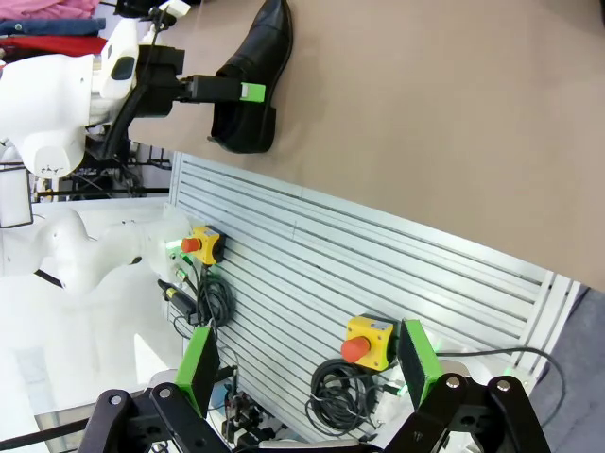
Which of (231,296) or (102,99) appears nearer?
(102,99)

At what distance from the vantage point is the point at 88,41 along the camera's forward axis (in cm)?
139.2

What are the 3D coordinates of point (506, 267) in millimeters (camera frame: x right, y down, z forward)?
(304, 51, 451)

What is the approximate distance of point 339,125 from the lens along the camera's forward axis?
1.505 feet

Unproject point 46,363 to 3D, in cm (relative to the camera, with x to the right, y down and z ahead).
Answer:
(-100.7, 51.5, 101.2)

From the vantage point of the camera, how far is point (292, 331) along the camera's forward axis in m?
0.75

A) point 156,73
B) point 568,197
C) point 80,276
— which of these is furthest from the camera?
point 80,276

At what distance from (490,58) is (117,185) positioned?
11.222 feet

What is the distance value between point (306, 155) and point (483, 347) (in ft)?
1.36

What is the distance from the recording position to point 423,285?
21.35 inches

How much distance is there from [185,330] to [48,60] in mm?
904

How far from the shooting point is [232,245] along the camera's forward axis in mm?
856

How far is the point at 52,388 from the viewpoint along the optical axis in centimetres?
104.3

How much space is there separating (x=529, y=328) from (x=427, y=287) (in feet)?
0.61

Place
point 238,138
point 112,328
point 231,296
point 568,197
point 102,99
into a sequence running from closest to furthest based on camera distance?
point 568,197 < point 102,99 < point 238,138 < point 231,296 < point 112,328

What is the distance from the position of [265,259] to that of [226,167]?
25.6 cm

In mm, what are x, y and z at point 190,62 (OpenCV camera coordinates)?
(-252, -384, 680)

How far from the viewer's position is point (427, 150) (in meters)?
0.38

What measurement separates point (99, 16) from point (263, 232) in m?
1.73

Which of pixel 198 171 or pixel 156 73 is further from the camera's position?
pixel 198 171

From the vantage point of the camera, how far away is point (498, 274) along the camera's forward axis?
0.46 m

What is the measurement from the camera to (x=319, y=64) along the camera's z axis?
0.47m
